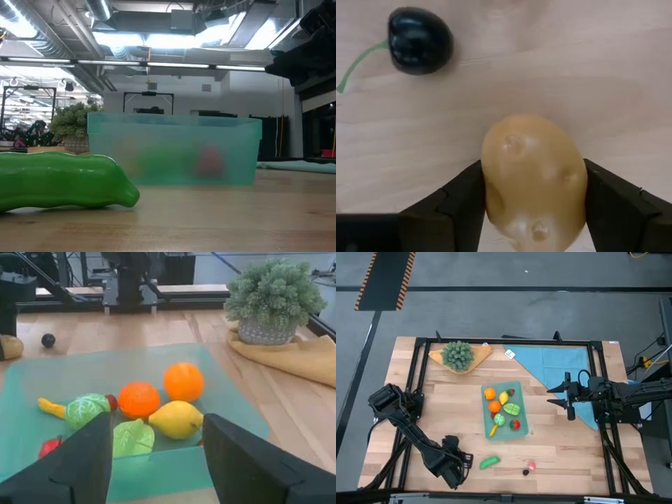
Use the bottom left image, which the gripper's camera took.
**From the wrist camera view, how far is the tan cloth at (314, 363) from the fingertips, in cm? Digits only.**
42.1

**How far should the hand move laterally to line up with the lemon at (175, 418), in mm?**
35 right

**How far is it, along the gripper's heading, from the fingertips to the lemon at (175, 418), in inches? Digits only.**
7.6

